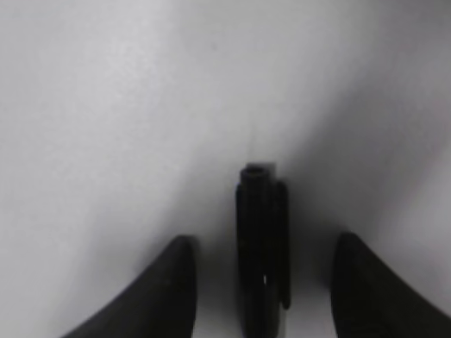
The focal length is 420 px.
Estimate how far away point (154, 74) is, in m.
0.098
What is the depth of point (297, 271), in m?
0.118
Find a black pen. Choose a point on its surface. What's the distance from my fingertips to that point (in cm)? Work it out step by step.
Where the fingertips would meet: pixel (265, 268), depth: about 12.1 cm
Black pen: pixel (261, 196), depth: about 10.3 cm
Ahead = object depth - fingertip depth = 10.3 - 12.1 = -1.8 cm
Right of the fingertips: about -0.1 cm
Down from the fingertips: about -2.2 cm
Straight-line distance = sqrt(ahead^2 + right^2 + down^2) = sqrt((-1.8)^2 + (-0.1)^2 + (-2.2)^2) = 2.8 cm
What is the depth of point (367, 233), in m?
0.113
